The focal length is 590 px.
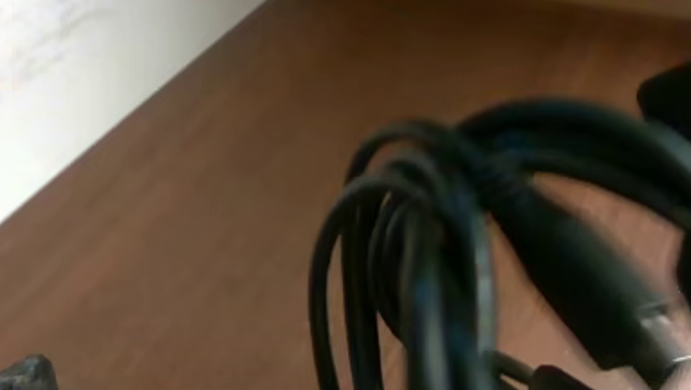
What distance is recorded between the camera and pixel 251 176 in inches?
23.65

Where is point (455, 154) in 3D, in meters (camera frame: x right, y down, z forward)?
(0.020, -0.008, 0.110)

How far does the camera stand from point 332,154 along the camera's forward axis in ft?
2.01

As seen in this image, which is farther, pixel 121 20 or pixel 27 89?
pixel 121 20

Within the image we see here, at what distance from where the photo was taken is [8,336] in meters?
0.48

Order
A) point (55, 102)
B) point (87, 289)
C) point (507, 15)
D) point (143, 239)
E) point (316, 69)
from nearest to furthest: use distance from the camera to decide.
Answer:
1. point (87, 289)
2. point (143, 239)
3. point (55, 102)
4. point (316, 69)
5. point (507, 15)

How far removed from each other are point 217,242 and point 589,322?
18.72 inches

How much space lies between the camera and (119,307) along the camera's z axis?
19.58 inches

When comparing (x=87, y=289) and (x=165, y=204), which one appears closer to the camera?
(x=87, y=289)

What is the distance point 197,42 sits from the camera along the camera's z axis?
2.477 feet

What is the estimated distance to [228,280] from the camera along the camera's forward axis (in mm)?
510

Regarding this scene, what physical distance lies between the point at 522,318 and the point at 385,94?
1.028 ft

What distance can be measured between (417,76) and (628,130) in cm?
60.4

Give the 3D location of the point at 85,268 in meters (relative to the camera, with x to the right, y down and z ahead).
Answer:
(-0.243, 0.068, 0.530)

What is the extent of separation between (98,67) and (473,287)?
630 mm

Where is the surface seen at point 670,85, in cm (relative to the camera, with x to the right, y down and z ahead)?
(8.4, -2.9, 15.8)

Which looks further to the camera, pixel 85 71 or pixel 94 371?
pixel 85 71

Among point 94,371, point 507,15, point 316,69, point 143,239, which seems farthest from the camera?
point 507,15

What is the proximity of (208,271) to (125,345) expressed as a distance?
0.305 feet

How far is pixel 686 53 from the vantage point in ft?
2.26

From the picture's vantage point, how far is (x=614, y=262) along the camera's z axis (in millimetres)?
91

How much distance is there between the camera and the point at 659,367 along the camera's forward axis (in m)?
0.09

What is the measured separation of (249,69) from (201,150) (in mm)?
157
